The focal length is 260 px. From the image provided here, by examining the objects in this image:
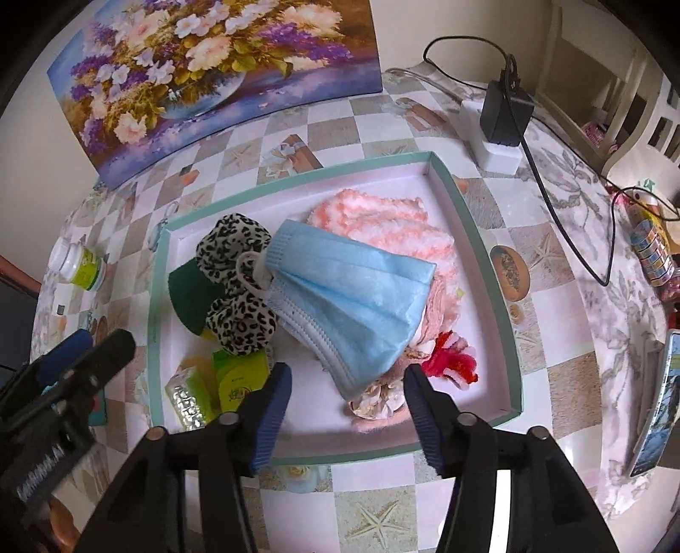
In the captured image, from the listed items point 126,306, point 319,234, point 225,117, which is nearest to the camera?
point 319,234

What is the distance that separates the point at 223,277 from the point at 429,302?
14.0 cm

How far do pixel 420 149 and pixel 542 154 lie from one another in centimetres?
18.8

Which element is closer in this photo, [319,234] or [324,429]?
[319,234]

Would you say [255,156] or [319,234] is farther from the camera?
[255,156]

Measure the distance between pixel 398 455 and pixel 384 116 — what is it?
1.191ft

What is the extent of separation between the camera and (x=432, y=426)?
78 mm

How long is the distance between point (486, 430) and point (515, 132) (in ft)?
0.917

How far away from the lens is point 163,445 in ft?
0.190

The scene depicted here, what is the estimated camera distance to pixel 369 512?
0.494ft

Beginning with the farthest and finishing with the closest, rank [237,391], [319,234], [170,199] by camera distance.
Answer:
[170,199] > [237,391] > [319,234]

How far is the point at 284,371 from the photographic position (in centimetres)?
11.0

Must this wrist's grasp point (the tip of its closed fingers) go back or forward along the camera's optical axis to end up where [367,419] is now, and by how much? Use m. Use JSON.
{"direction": "forward", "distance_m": 0.036}

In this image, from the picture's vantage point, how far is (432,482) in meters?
0.154

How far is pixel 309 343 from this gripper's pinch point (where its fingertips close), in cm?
3.1

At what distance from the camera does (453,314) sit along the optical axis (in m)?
0.162

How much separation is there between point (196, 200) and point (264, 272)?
0.730ft

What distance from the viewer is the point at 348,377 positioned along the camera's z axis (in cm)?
12.8

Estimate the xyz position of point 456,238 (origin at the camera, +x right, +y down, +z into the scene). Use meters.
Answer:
(0.096, -0.053, 0.205)

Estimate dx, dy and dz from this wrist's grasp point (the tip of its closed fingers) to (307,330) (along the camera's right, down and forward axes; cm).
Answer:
(-2.2, -1.9, 2.0)

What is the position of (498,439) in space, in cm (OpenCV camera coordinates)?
(5.1, 4.7, 6.7)

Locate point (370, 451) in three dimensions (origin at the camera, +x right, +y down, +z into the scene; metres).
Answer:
(0.017, 0.100, 0.151)

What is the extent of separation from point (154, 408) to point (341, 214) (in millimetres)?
236

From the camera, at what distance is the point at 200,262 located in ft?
0.566

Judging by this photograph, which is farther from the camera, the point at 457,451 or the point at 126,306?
the point at 126,306

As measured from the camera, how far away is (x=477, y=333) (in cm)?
18.1

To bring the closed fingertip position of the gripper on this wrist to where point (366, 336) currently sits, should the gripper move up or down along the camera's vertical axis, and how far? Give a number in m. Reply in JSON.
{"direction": "up", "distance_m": 0.019}
